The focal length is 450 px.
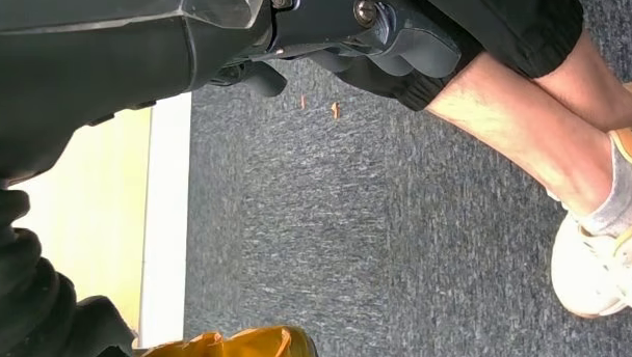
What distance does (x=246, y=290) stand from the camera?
1.129 m

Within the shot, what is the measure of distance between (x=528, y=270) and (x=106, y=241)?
4.070 ft

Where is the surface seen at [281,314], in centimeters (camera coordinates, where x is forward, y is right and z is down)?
(100.9, -7.7, 30.7)

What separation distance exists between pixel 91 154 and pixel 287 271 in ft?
2.620

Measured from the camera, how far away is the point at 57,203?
1327mm

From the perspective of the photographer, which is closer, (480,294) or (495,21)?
(495,21)

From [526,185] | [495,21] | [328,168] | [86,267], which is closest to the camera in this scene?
[495,21]

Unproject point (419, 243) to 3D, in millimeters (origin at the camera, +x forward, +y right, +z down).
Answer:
(730, 170, 107)

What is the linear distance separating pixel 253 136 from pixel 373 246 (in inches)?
20.06

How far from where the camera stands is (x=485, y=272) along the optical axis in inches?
25.04

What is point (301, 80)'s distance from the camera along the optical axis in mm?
1033

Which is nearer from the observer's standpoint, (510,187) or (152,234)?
(510,187)

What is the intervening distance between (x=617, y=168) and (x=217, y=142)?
3.646 feet

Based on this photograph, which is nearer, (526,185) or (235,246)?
(526,185)

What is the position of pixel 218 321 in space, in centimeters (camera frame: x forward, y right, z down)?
(122.7, -26.3, 38.9)

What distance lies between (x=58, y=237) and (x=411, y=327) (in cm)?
107.6

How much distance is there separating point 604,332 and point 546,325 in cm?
6.8

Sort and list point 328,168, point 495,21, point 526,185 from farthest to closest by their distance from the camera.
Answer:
point 328,168
point 526,185
point 495,21

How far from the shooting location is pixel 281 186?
3.472 feet

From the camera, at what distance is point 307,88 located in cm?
101.6

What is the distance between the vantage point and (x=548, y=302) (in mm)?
565

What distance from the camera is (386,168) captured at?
2.637ft

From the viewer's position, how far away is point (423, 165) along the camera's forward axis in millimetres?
740
